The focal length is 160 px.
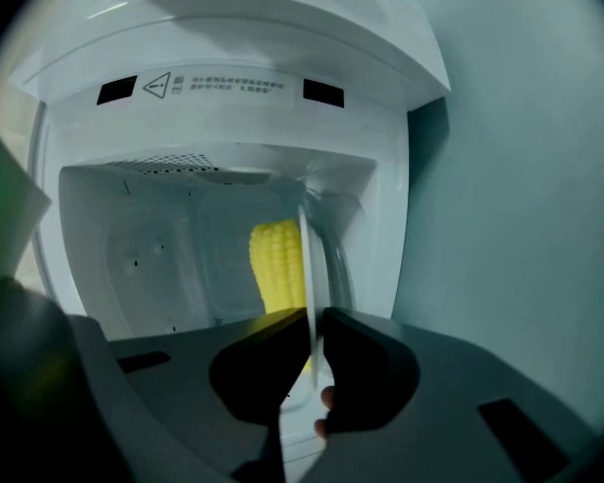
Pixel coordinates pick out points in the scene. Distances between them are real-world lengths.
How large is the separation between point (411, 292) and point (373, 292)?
35mm

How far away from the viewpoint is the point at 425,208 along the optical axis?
0.090 meters

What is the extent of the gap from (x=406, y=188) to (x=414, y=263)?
0.183ft

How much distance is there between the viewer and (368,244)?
0.099 m

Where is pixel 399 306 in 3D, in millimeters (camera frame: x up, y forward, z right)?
(-56, 118, 80)

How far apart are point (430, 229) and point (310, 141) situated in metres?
0.093

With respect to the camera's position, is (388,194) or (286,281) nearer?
(388,194)

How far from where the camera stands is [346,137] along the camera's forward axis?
7.2 cm

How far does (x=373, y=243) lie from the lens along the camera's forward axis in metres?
0.095

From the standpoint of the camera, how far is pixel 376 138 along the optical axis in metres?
0.075

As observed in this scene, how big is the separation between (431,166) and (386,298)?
0.096 m

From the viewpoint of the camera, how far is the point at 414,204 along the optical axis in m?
0.098

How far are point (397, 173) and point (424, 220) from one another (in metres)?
0.038

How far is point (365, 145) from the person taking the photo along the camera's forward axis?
75 mm

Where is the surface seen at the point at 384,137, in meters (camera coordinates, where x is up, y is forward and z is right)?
(0.060, 0.076, 0.047)

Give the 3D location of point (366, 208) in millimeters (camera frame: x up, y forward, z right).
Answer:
(21, 96, 40)

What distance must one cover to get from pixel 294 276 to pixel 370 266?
50 millimetres

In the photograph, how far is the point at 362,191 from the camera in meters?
0.095

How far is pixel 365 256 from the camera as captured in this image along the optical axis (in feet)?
0.335
